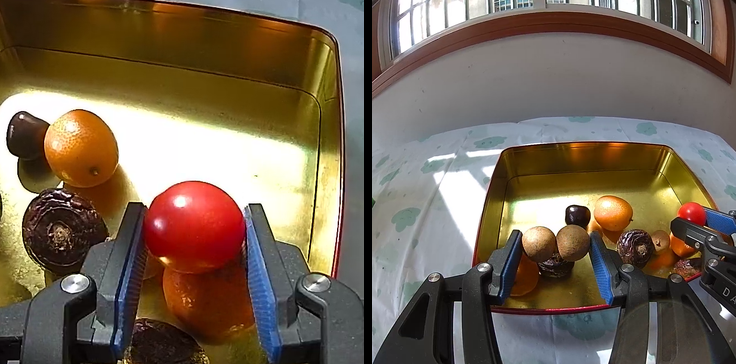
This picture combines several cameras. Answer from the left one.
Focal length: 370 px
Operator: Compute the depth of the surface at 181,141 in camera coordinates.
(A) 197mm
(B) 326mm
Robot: (A) 197mm
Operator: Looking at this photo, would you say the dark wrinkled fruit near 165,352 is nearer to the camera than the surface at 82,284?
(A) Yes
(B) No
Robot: (B) No
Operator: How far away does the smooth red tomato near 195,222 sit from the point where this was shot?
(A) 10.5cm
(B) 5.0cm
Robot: (A) 10.5cm
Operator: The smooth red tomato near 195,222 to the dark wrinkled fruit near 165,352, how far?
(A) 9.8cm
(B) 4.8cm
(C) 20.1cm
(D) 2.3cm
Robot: (B) 4.8cm
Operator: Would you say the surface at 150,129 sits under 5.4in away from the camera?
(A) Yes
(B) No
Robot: (B) No
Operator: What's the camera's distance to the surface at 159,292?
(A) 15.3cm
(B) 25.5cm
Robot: (A) 15.3cm
